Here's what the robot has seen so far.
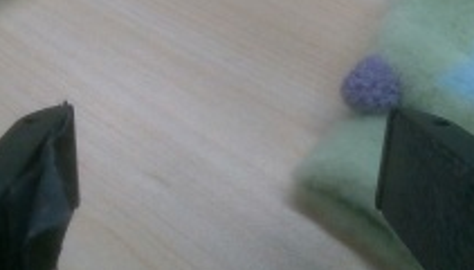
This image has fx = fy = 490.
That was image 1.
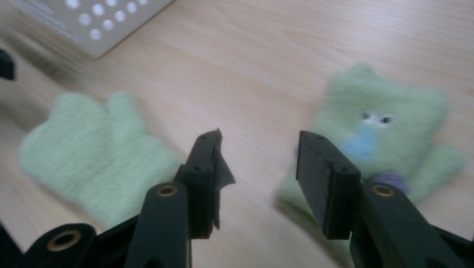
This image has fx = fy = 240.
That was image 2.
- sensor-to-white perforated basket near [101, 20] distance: 22 centimeters
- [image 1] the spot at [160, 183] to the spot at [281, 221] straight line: 4 centimeters
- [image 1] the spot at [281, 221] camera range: 14 centimeters
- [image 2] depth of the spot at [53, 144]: 16 centimeters
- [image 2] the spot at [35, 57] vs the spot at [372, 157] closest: the spot at [372, 157]
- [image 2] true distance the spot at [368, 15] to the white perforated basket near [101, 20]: 24 centimeters
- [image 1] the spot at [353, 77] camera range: 15 centimeters
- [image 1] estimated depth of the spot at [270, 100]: 16 centimeters
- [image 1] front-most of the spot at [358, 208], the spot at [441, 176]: the spot at [441, 176]
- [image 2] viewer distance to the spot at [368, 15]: 22 centimeters
